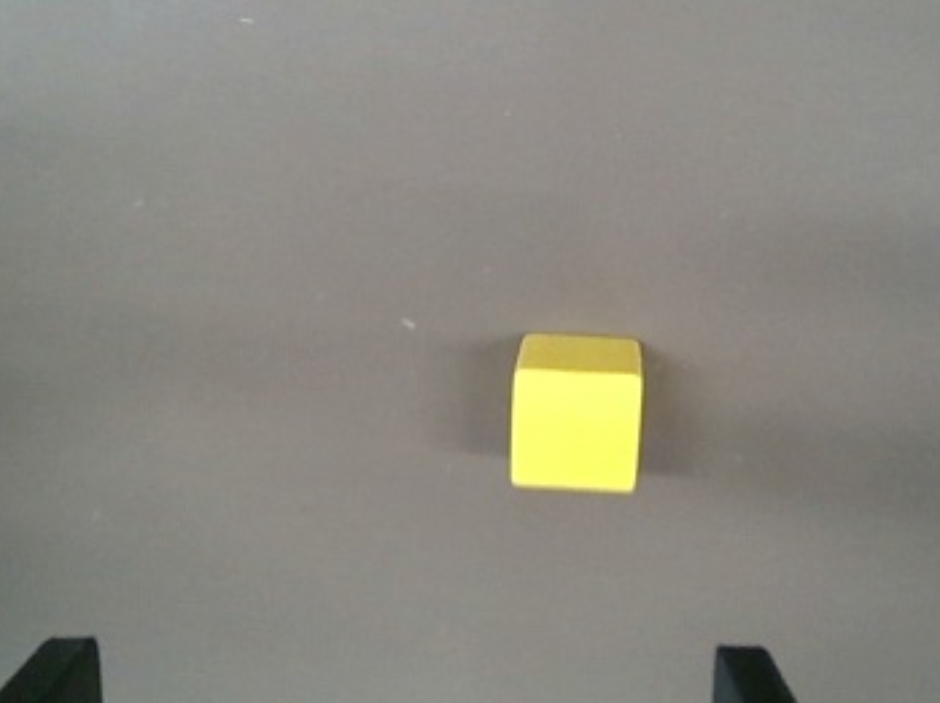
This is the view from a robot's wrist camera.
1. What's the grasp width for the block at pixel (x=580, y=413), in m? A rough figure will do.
Around 0.05 m, I'd say.
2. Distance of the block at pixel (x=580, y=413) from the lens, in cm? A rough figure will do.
40 cm or so.
